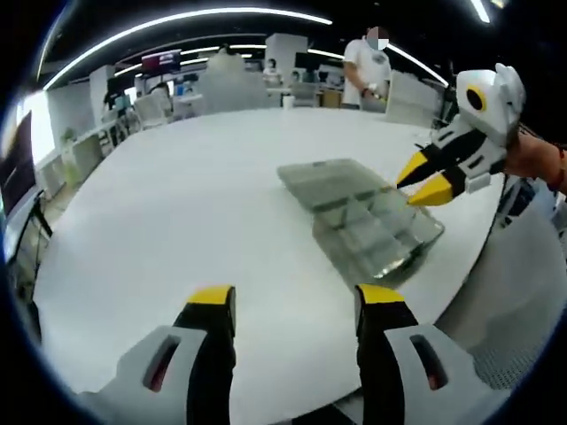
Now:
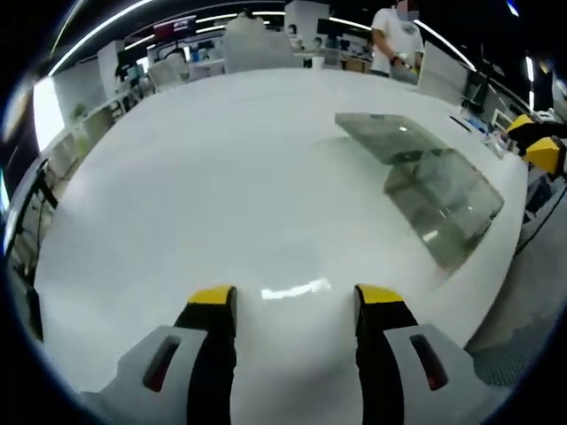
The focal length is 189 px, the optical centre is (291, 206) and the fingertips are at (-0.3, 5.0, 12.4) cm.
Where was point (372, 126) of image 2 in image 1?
[310, 174]
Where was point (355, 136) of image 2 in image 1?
[290, 189]
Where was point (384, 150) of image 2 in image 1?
[317, 196]
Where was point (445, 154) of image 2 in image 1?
[387, 192]
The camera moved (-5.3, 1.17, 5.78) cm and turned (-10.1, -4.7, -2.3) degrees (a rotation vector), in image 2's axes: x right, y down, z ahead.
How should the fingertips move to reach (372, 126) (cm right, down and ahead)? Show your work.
In image 1: (310, 174)
Lens distortion: too large to triangulate
Depth by eye ≈ 25.1 cm
Right of the camera ≈ 12.3 cm
Down from the camera ≈ -12.2 cm
Offset = (right, down, depth) - fingertips = (12.3, -12.2, 25.1) - (-0.3, 5.0, 12.4) = (12.6, -17.2, 12.7) cm
Between the fingers? no
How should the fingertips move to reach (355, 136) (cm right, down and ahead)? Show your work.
In image 1: (290, 189)
Lens distortion: too large to triangulate
Depth by eye ≈ 21.1 cm
Right of the camera ≈ 7.8 cm
Down from the camera ≈ -8.5 cm
Offset = (right, down, depth) - fingertips = (7.8, -8.5, 21.1) - (-0.3, 5.0, 12.4) = (8.1, -13.5, 8.7) cm
Between the fingers? no
